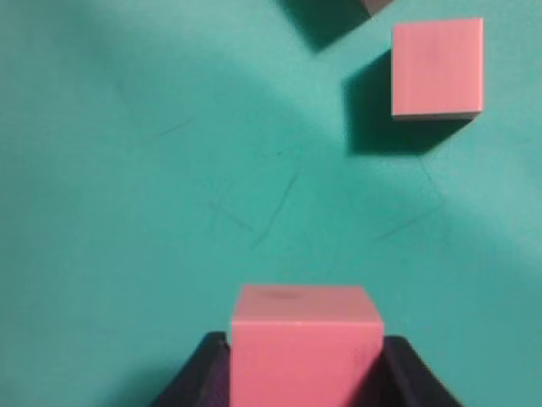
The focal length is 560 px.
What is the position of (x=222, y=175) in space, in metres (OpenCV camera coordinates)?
(-0.020, -0.011, 0.230)

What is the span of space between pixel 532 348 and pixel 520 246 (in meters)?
0.039

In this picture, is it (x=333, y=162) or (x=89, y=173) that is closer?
(x=333, y=162)

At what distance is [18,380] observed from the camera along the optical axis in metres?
0.266

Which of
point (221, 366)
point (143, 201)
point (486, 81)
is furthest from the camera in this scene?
point (143, 201)

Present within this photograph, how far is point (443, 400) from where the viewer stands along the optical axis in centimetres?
8.8

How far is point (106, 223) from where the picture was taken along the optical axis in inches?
9.71

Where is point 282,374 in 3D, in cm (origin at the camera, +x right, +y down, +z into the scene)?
(0.2, 3.2, 10.5)

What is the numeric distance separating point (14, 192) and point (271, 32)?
136mm

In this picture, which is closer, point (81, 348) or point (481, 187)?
point (481, 187)

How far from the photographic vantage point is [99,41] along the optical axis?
23.9cm

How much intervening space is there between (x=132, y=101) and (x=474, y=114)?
0.451 feet

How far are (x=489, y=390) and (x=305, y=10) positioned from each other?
16.1cm

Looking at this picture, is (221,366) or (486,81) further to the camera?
(486,81)

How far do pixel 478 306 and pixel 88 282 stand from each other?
165mm

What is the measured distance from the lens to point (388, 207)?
0.696ft

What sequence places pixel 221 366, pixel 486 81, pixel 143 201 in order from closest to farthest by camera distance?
pixel 221 366
pixel 486 81
pixel 143 201

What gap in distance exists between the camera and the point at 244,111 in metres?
0.225

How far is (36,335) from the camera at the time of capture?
0.261 m

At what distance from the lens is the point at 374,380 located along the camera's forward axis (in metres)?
0.106

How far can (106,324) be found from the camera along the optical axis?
0.251 meters

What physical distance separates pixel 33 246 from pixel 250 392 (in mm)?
184

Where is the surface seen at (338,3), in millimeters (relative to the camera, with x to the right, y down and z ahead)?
(26, -76, 212)
